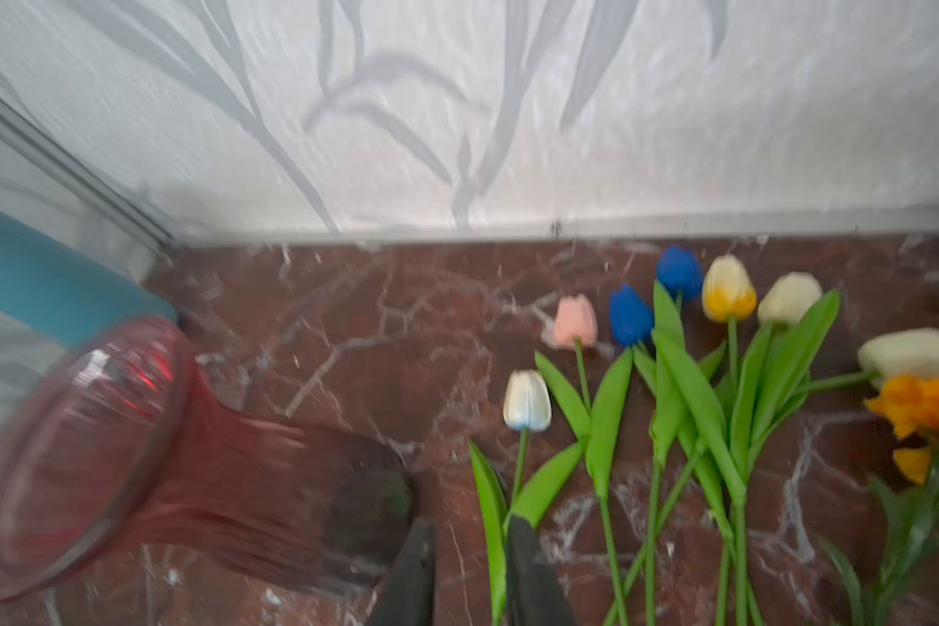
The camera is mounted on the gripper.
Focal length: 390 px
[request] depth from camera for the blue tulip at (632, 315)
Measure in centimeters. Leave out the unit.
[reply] 30.2
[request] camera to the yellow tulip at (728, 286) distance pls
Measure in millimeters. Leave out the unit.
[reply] 280
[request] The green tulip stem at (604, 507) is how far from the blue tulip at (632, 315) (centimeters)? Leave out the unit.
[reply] 13.2
